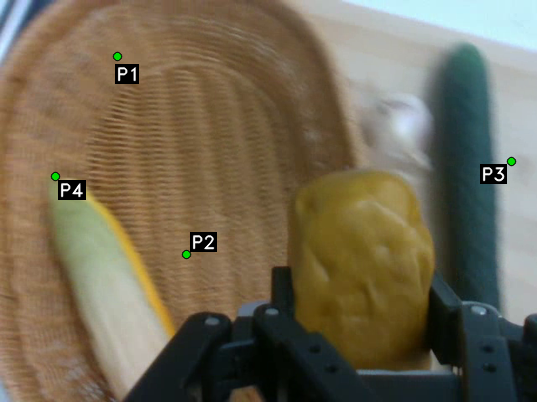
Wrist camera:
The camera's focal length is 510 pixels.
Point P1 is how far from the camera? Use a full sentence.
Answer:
The distance between the lens and point P1 is 40.4 centimeters.
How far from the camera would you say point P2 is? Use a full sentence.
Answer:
The depth of point P2 is 39.1 centimeters.
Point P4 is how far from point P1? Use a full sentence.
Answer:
The segment joining point P1 and point P4 has a length of 10.7 centimeters.
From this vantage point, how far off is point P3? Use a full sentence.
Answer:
The camera depth at point P3 is 39.1 centimeters.
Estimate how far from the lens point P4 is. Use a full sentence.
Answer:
The camera sees point P4 at a depth of 38.3 centimeters.
